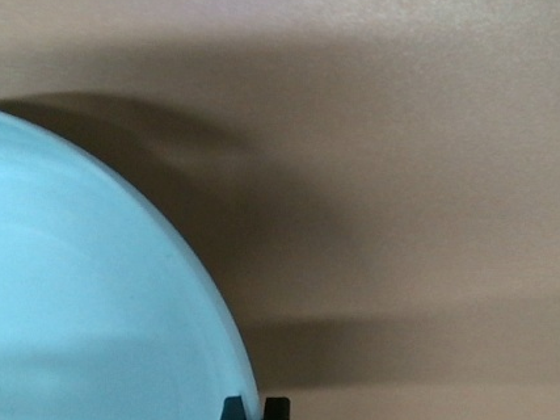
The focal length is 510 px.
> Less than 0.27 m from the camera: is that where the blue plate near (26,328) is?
yes
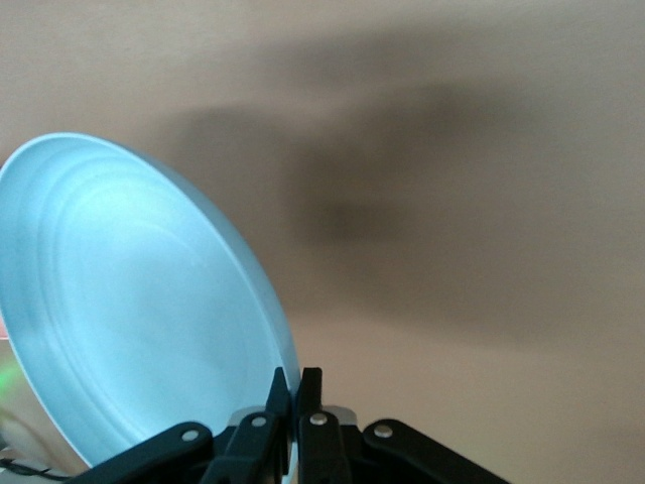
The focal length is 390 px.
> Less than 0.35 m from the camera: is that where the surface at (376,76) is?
yes
